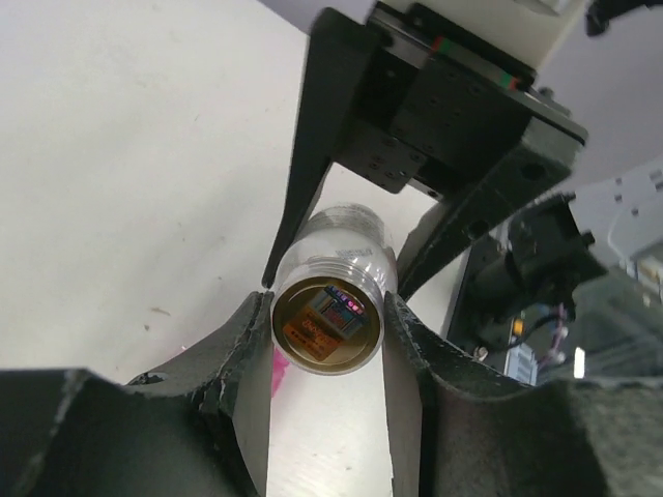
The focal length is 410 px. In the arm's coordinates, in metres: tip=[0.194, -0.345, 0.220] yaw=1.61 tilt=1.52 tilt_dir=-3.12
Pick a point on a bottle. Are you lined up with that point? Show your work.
Bottle: at (337, 271)
Where the gripper would land if it went straight down: (332, 301)
Gap right in the picture ≈ -0.007 m
Gap up in the picture ≈ -0.001 m
Picture right, in the arm's axes = (cos(yaw), sin(yaw)) = (cos(1.61), sin(1.61)) = (-0.039, 0.999)
Picture up, in the arm's axes = (-sin(yaw), cos(yaw)) = (-0.999, -0.039)
Move = gap right × picture right + gap up × picture up = -0.007 × (-0.039, 0.999) + (-0.001) × (-0.999, -0.039) = (0.001, -0.007) m
New position = tip + move = (0.194, -0.345) + (0.001, -0.007) = (0.195, -0.352) m
Distance to move = √(0.001² + (-0.007)²) = 0.007 m
Lined up (within 0.02 m)? 0.007 < 0.02, so yes
